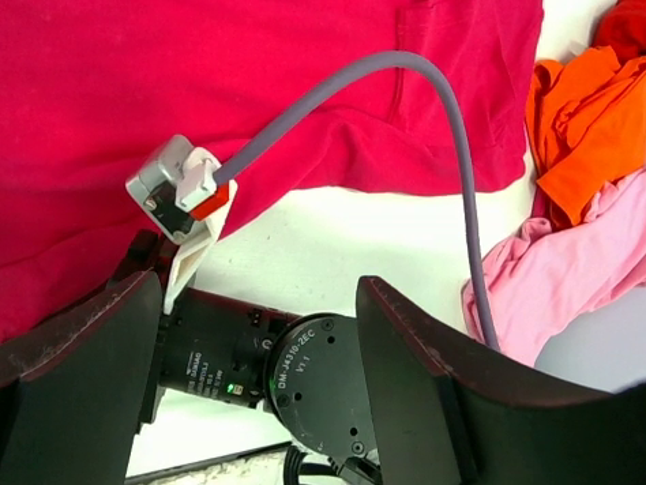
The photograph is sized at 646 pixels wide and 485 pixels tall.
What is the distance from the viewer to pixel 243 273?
42.3 centimetres

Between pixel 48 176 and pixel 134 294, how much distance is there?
21.9cm

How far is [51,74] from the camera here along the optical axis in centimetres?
28.9

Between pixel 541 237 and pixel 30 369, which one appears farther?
pixel 541 237

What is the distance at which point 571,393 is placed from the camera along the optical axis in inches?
2.67

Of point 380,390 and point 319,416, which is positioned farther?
point 319,416

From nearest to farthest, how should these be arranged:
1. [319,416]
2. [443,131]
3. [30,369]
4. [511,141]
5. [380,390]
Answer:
[30,369], [380,390], [319,416], [443,131], [511,141]

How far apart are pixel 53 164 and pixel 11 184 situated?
1.04 inches

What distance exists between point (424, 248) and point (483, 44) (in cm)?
22.2

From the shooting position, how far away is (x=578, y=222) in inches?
28.40

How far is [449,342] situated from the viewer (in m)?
0.096

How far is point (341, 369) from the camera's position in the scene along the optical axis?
0.229 m

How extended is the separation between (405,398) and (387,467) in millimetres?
25

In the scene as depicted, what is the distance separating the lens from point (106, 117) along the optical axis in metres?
0.318

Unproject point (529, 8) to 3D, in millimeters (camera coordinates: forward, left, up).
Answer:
(609, -233, 265)

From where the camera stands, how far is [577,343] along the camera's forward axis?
883mm

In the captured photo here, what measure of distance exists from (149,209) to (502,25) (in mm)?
498

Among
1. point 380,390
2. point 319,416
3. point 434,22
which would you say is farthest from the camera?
point 434,22

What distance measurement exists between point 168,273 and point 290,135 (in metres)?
0.197

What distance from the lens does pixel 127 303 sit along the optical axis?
4.68 inches

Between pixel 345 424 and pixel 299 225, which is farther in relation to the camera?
pixel 299 225

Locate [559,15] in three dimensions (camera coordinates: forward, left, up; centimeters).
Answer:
(68.1, -29.7, 28.6)

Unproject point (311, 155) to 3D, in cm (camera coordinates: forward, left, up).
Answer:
(43.9, 1.0, 7.1)
